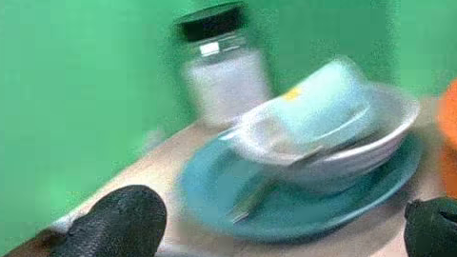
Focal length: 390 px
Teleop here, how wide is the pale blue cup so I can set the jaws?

I'd estimate 7.2cm.

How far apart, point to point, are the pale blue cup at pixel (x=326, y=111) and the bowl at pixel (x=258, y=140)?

Looks like 6.5cm.

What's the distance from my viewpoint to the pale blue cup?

About 31.2cm from the camera.

